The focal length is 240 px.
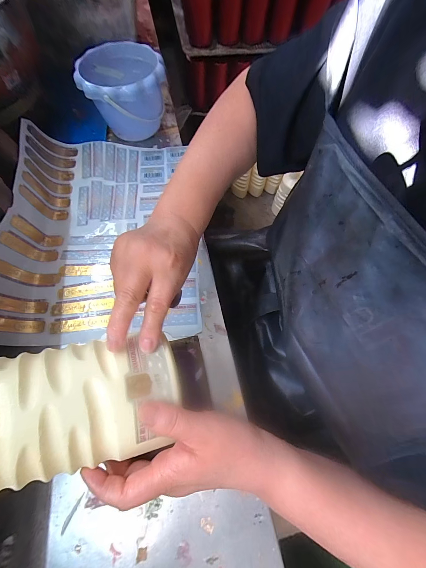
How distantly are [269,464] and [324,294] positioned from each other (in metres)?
0.146

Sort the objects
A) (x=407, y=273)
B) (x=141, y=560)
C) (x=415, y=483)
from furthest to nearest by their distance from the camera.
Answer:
(x=141, y=560), (x=415, y=483), (x=407, y=273)

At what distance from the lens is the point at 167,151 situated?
0.507 meters

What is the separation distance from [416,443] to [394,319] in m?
0.085

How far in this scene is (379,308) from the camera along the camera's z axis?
0.576 feet

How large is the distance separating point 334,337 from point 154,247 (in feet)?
0.559

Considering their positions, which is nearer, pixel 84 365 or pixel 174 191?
pixel 84 365

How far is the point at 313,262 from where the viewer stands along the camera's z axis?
20.7cm

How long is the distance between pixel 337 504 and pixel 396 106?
0.959 ft

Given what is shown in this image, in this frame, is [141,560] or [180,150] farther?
[180,150]

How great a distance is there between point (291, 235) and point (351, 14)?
0.549 feet

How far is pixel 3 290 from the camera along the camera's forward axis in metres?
0.344

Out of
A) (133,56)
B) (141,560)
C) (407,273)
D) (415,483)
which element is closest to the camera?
(407,273)

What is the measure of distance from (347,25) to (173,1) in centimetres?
134.0

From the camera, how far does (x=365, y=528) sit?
18.9 cm

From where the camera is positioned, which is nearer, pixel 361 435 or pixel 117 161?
pixel 361 435

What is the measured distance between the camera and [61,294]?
1.223 feet

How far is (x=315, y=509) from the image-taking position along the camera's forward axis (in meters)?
0.194

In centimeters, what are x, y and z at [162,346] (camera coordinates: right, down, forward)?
(-4.8, 5.9, 23.0)

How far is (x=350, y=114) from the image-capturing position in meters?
0.187

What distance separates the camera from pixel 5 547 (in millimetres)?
262

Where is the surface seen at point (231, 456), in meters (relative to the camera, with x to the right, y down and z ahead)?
(0.015, 0.135, 0.190)

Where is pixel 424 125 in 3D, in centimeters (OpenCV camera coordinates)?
(12.8, -9.6, 14.7)
